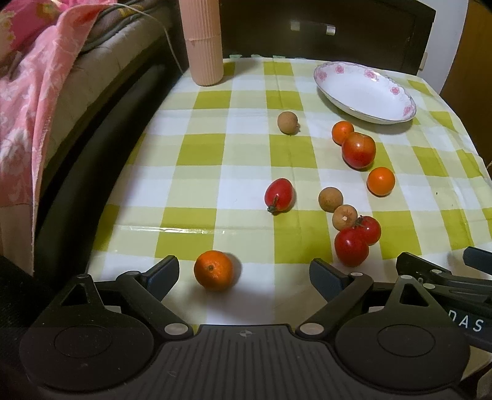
Question: What are the coordinates, in centimeters, of the pink ribbed cylinder in a camera-centered frame with axes x right, y down, z forward?
Answer: [-6.4, -27.3, 24.0]

